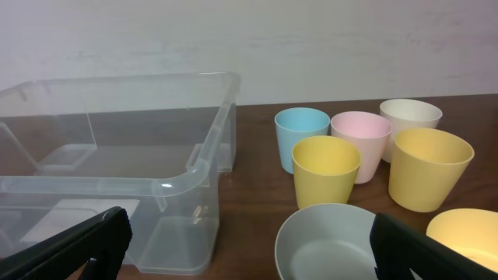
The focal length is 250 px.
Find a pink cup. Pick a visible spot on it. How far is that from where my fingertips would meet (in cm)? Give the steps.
Where the fingertips would meet: at (246, 231), depth ~ 9.5 cm
Pink cup: at (362, 127), depth ~ 35.7 cm
Forward = object depth - fingertip depth = 35.7 - 9.5 = 26.2 cm
Right of the fingertips ~ 16.4 cm
Down from the fingertips ~ -5.0 cm
Straight-line distance = sqrt(forward**2 + right**2 + down**2) = sqrt(26.2**2 + 16.4**2 + (-5.0)**2) = 31.3 cm
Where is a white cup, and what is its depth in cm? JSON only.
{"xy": [417, 110], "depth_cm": 37.2}
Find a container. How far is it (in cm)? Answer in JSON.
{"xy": [114, 141], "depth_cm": 47.8}
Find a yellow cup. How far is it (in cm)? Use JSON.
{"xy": [325, 155], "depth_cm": 31.3}
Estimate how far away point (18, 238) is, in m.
0.250
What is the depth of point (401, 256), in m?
0.082
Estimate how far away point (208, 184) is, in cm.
20.5
